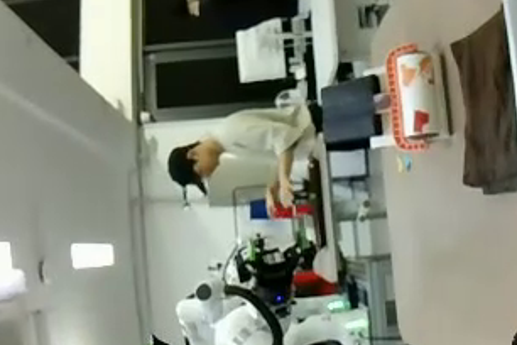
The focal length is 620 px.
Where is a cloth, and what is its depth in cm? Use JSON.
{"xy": [492, 163], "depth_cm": 58.6}
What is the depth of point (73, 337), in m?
3.955
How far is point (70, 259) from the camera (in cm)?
407.5
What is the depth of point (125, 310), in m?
5.245
